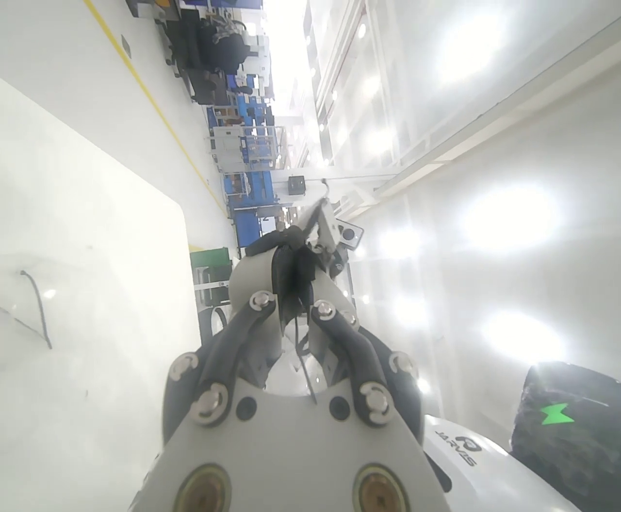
Depth of the point at (208, 457) from the viewer? Roughly is fine. Don't use digits.
=> Fifty millimetres.
How much farther off is the point at (171, 98) than the point at (537, 468)? Roughly is fine. Don't use digits.
=> Two thousand four hundred seven millimetres.
Which object lies further away from the lens, the point at (182, 362) or the point at (62, 73)?
=> The point at (62, 73).
